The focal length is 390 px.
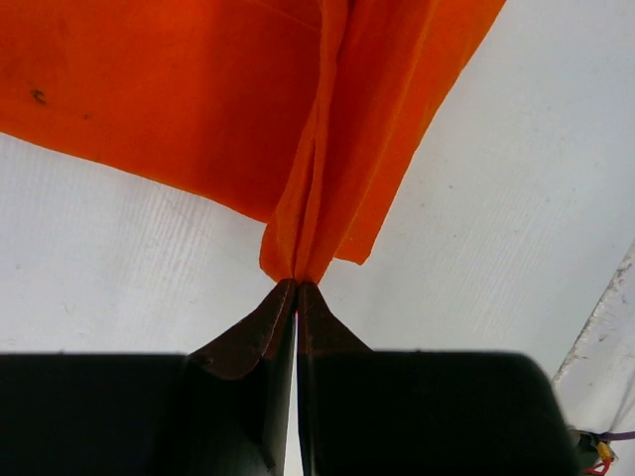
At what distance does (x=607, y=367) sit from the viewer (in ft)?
1.26

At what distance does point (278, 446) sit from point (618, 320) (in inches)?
16.58

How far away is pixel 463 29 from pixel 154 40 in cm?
18.7

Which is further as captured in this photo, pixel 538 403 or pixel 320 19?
pixel 320 19

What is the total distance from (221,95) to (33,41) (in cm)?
10.0

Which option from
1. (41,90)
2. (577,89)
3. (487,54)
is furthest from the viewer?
(577,89)

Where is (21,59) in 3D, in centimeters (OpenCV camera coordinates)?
(-15.6, -9.9, 20.6)

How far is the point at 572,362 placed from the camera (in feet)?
1.22

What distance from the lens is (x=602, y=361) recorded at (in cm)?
38.0

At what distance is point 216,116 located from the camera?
0.23 meters

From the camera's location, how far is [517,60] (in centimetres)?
26.9

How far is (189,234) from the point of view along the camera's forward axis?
261mm

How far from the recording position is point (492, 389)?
0.03 m

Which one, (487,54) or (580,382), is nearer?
(487,54)

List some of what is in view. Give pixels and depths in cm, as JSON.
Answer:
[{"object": "orange cloth", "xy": [327, 149], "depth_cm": 15.2}]

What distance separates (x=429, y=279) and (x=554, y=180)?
0.414 feet

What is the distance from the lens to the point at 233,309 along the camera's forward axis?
284 millimetres

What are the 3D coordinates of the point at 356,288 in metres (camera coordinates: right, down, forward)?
(0.033, 0.034, 0.299)
